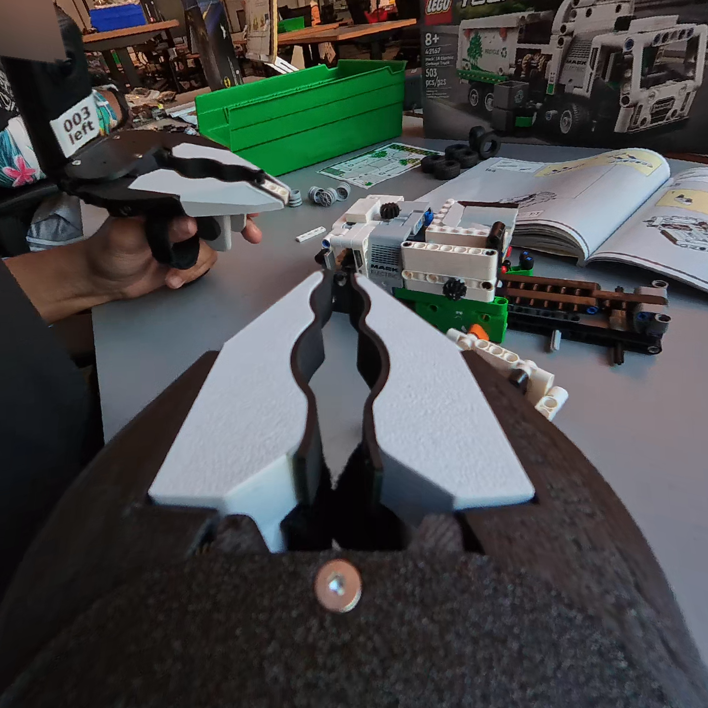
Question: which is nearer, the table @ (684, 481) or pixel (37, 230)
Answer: table @ (684, 481)

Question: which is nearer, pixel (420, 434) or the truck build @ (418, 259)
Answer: pixel (420, 434)

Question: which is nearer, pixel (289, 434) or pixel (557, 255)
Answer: pixel (289, 434)

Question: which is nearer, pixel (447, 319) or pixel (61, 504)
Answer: pixel (61, 504)

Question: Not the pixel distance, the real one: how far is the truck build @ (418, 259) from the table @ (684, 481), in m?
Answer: 0.16

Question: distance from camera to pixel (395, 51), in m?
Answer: 4.47

